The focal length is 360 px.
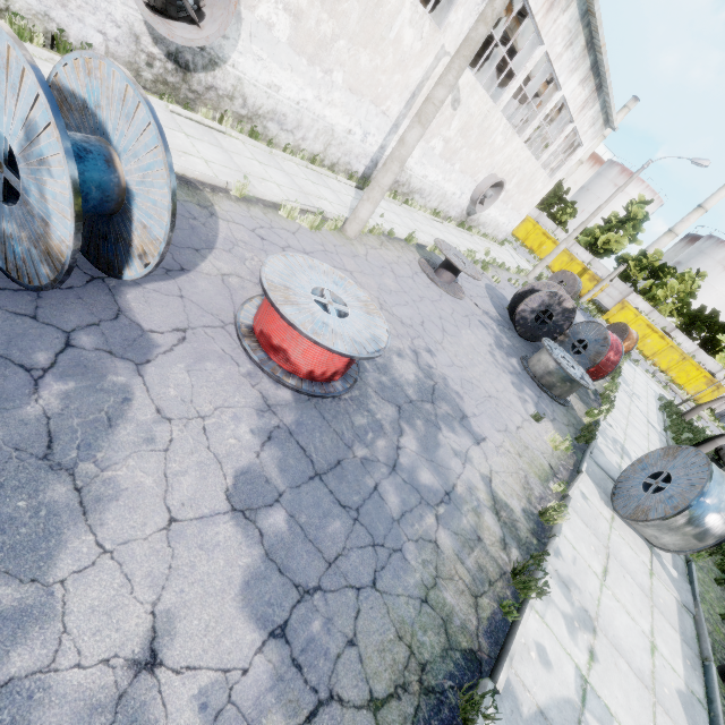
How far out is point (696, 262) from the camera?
199ft

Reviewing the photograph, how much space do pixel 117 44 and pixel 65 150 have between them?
8053mm

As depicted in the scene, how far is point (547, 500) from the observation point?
6.73m

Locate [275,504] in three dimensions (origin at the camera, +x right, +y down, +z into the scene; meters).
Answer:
(-0.86, 1.42, 3.61)

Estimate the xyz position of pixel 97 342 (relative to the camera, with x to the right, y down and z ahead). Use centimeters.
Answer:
(-268, -20, 367)

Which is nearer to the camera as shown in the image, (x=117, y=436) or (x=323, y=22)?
(x=117, y=436)

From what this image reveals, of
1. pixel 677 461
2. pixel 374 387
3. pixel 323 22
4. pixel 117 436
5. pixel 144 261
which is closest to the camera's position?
pixel 117 436

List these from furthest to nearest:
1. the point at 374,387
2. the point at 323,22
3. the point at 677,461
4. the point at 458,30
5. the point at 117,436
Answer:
the point at 458,30, the point at 323,22, the point at 677,461, the point at 374,387, the point at 117,436

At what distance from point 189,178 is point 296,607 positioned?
7460 mm

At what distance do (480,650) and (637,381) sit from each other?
25.2 metres

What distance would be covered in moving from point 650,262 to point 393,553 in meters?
55.2

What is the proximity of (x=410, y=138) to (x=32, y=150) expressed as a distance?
7.84 meters

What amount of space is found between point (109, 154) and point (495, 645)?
646 cm

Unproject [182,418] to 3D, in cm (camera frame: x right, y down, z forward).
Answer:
(-181, 57, 365)

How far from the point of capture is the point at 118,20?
752 centimetres

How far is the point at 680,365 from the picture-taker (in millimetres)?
34312

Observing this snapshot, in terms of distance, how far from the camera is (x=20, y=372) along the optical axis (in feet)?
10.1

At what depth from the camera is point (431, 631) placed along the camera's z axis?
12.0ft

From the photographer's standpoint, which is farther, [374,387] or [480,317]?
[480,317]

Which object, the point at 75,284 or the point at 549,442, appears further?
the point at 549,442

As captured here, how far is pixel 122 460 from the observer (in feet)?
10.1

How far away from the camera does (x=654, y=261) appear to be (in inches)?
1710

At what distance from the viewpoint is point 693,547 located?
6.91 meters
